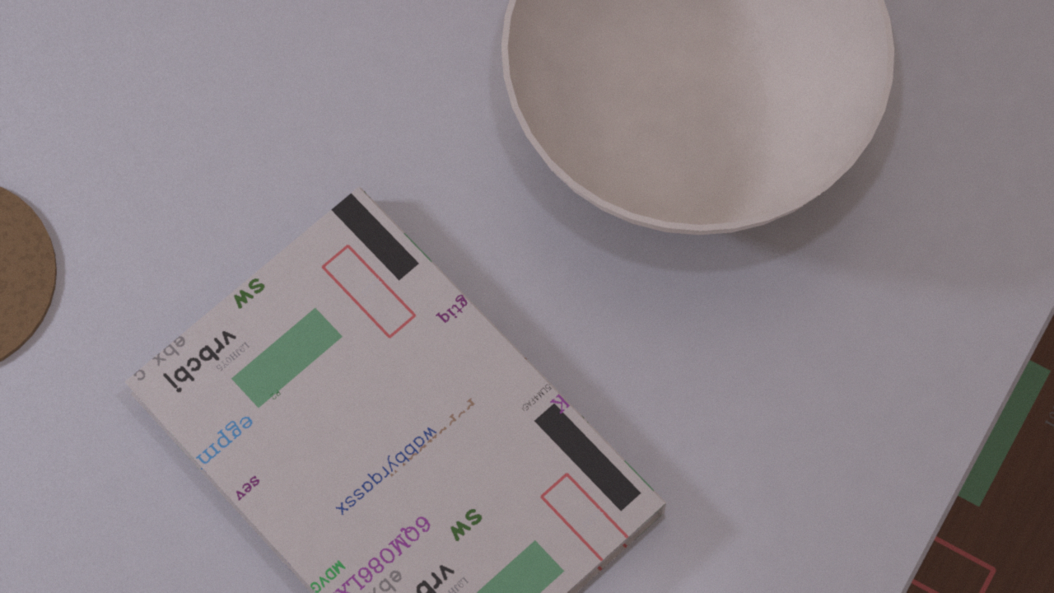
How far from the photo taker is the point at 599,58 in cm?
124.5

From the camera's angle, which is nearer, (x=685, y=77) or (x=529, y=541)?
(x=529, y=541)

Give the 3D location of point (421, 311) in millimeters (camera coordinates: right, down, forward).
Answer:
(-50, 7, 1187)

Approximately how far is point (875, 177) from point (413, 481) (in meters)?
0.275

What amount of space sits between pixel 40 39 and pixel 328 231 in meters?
0.187

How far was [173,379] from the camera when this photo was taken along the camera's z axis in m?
1.177

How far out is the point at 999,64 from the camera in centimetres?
125.1

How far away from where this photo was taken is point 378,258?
1197mm

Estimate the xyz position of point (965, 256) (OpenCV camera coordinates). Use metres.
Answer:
(0.213, -0.019, 1.216)

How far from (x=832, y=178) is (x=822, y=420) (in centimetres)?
11.7

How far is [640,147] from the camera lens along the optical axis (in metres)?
1.232

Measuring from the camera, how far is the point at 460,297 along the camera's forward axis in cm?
119.0

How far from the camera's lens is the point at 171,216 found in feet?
4.020

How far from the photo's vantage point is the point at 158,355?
118.1cm

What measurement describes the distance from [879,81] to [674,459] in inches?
8.00

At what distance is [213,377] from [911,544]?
13.20 inches

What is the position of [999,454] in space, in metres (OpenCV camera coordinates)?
(0.382, 0.128, 2.031)

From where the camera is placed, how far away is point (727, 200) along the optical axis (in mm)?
1212

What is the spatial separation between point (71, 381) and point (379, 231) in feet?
0.536
